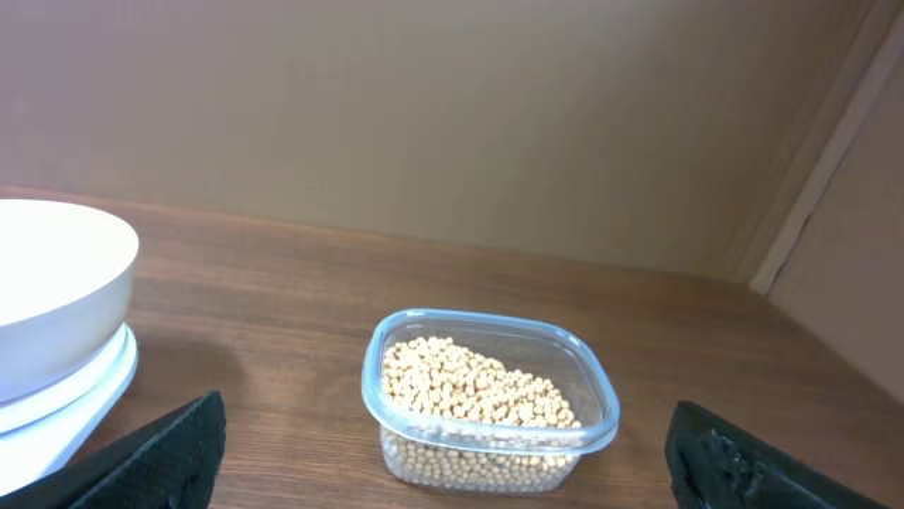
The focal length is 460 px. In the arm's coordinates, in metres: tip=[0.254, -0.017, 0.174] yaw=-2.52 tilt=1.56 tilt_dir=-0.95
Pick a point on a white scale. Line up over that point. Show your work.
White scale: pixel (51, 417)
Going straight down, the gripper lands: below the image
Offset right in the image: about -0.202 m
Offset up in the image: about 0.121 m
Image right, in the arm's axes = (cos(yaw), sin(yaw)) = (cos(-2.52), sin(-2.52)) = (-0.813, -0.582)
Image up, in the arm's axes = (-sin(yaw), cos(yaw)) = (0.582, -0.813)
Move = offset right * image right + offset up * image up = -0.202 * (-0.813, -0.582) + 0.121 * (0.582, -0.813) = (0.235, 0.019) m
Goal = tip + move = (0.254, -0.017) + (0.235, 0.019) = (0.489, 0.002) m
Length of the move = sqrt(0.235^2 + 0.019^2) = 0.236 m
Lined up before the move (within 0.02 m)? 0.236 >= 0.02, so no
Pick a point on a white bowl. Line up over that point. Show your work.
White bowl: pixel (67, 242)
Going straight down, the gripper lands: below the image
Offset right in the image: about -0.260 m
Offset up in the image: about 0.224 m
Image right, in the arm's axes = (cos(yaw), sin(yaw)) = (cos(-2.52), sin(-2.52)) = (-0.813, -0.582)
Image up, in the arm's axes = (-sin(yaw), cos(yaw)) = (0.582, -0.813)
Move = offset right * image right + offset up * image up = -0.260 * (-0.813, -0.582) + 0.224 * (0.582, -0.813) = (0.342, -0.031) m
Goal = tip + move = (0.254, -0.017) + (0.342, -0.031) = (0.596, -0.048) m
Length of the move = sqrt(0.342^2 + (-0.031)^2) = 0.343 m
Lined up before the move (within 0.02 m)? 0.343 >= 0.02, so no
